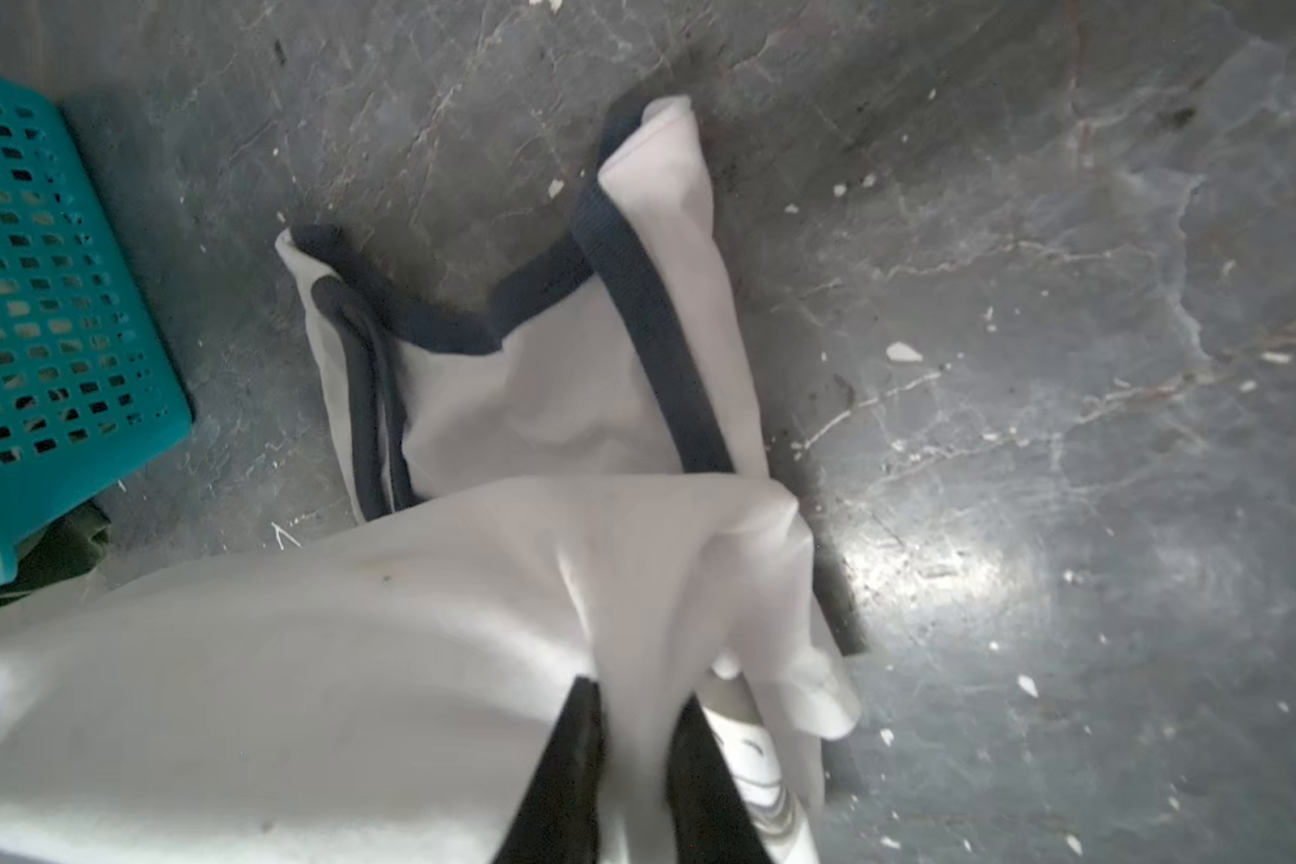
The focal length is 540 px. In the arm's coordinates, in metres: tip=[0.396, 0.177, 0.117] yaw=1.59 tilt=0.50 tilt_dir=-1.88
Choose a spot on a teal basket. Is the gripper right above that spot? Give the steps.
Teal basket: at (27, 354)
Going straight down, the gripper lands at: (761, 478)
Offset right in the picture ≈ -0.346 m
Offset up in the picture ≈ 0.014 m
Picture right, in the arm's axes = (cos(yaw), sin(yaw)) = (cos(1.59), sin(1.59)) = (-0.019, 1.000)
Picture up, in the arm's axes = (-sin(yaw), cos(yaw)) = (-1.000, -0.019)
Move = offset right × picture right + offset up × picture up = -0.346 × (-0.019, 1.000) + 0.014 × (-1.000, -0.019) = (-0.007, -0.346) m
New position = tip + move = (0.396, 0.177) + (-0.007, -0.346) = (0.389, -0.169) m
Length of the move = √((-0.007)² + (-0.346)²) = 0.346 m
Lined up (within 0.02 m)? 0.346 ≥ 0.02, so no
